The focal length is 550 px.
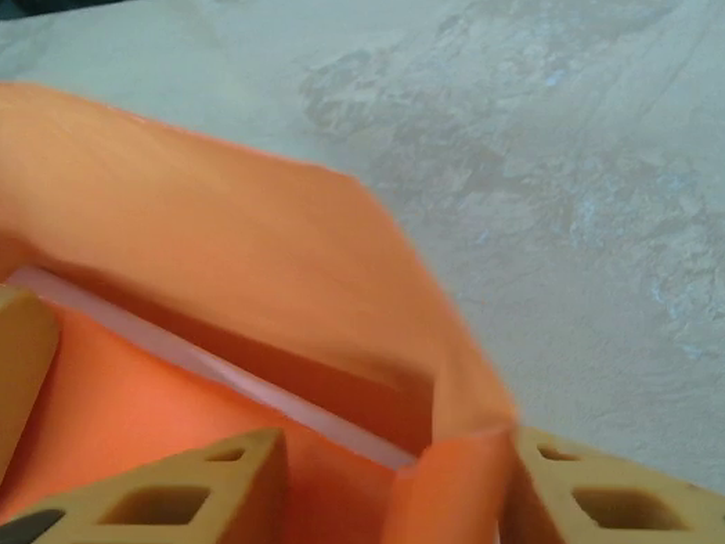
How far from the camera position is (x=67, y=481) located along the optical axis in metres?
0.110

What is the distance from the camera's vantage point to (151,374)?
0.120 m

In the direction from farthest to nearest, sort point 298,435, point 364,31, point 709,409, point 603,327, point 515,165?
point 364,31, point 515,165, point 603,327, point 709,409, point 298,435

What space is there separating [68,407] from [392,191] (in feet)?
0.746

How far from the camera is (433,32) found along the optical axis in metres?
0.377

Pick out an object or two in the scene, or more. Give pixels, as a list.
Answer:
- thin pale strip (226, 368)

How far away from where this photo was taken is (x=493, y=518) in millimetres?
83

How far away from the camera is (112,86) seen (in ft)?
1.585

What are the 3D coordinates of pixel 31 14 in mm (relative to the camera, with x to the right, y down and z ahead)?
(-1495, -1163, 2487)

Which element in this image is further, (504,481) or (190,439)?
(190,439)

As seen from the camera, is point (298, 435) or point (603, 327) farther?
point (603, 327)

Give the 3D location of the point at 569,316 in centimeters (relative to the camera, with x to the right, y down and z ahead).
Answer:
(9.5, 2.0, 24.5)

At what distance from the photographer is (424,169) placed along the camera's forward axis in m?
0.317

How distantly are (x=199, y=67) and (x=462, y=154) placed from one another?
0.849 feet

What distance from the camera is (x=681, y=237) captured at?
245 millimetres

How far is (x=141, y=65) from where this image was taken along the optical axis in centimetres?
48.5

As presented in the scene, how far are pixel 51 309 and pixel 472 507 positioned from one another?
0.336 feet

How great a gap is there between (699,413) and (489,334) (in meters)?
0.090
